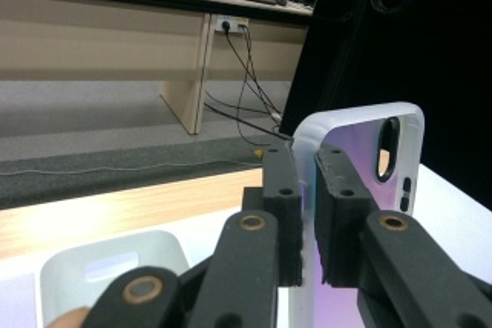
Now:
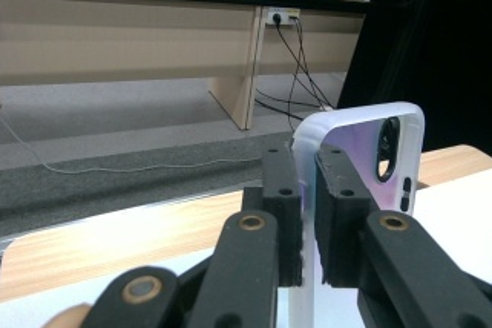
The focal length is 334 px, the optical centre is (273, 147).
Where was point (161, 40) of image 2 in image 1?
[106, 41]
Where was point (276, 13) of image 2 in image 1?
[225, 20]
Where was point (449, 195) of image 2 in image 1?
hidden
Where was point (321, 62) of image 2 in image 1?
[268, 70]
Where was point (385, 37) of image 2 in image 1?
[327, 49]
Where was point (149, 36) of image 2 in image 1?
[93, 35]
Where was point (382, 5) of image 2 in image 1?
[323, 19]
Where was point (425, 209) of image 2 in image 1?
hidden
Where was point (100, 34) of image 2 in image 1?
[38, 31]
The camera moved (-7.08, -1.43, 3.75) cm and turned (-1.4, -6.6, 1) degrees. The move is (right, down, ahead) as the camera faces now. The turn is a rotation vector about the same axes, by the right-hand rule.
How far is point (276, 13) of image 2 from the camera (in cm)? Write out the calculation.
In image 1: (225, 20)
Lens distortion: small
With the camera's turn undone = (225, 20) rotated by (1.4, 6.6, -1) degrees = (261, 12)
Disparity in x = 261 - 276 = -15 px
Pixels from centre = 261 - 273 = -12 px
Depth = (focal length × move right - pixels from centre × move ahead) / disparity = (334 × (-7.08) - (-12) × 3.75) / (-15) = (-2364.72 - (-45)) / (-15) = -2319.72 / (-15) = 154.6 cm
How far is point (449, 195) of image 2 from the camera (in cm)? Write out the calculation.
In image 1: hidden, so can't triangulate
Estimated depth ≈ 49.9 cm
